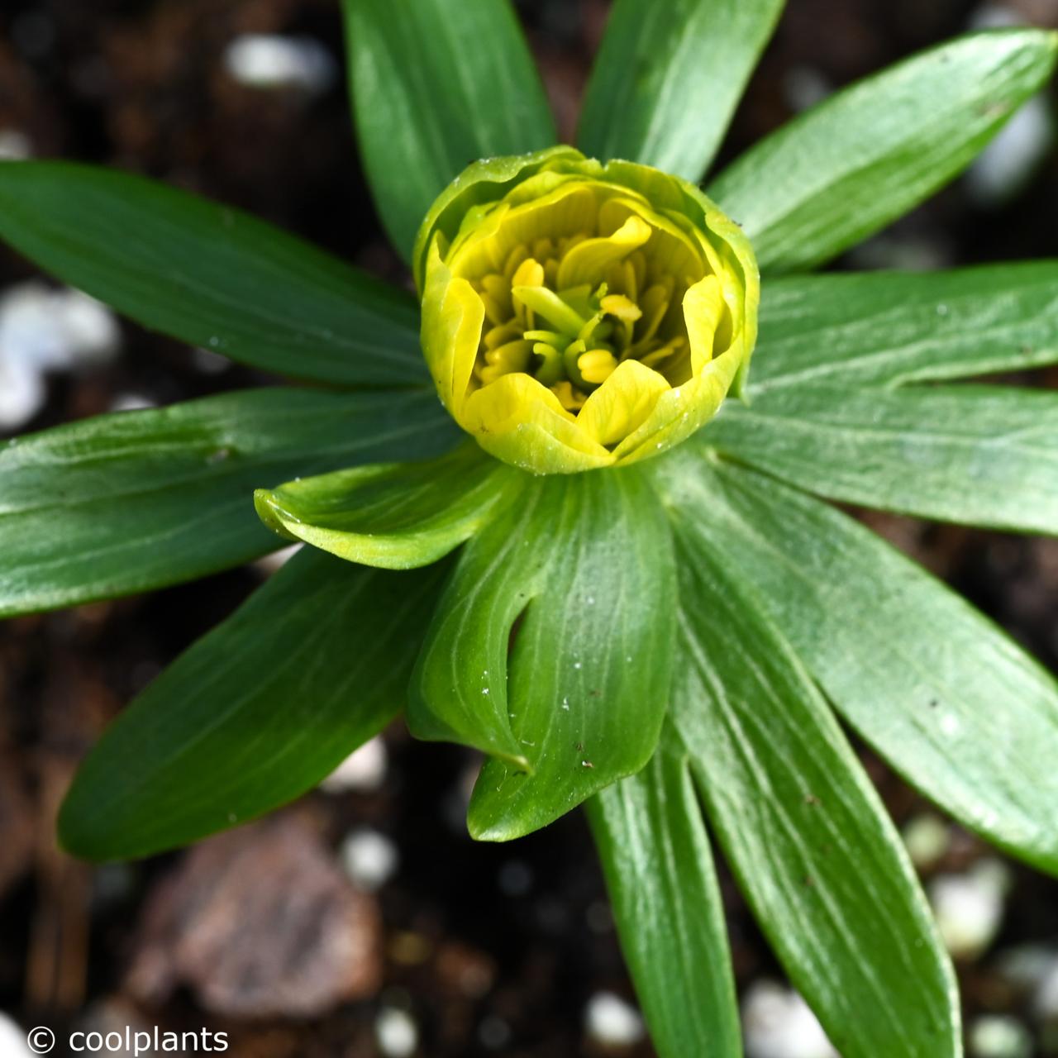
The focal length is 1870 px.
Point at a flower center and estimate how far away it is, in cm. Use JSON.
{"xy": [583, 297], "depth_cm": 9.9}
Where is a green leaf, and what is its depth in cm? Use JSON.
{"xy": [253, 707], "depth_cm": 10.6}
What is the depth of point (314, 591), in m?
0.106
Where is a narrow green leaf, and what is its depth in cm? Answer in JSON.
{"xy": [803, 820], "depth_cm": 10.3}
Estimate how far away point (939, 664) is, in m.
0.106
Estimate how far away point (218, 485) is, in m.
0.107
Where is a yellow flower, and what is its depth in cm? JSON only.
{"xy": [583, 309], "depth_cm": 9.9}
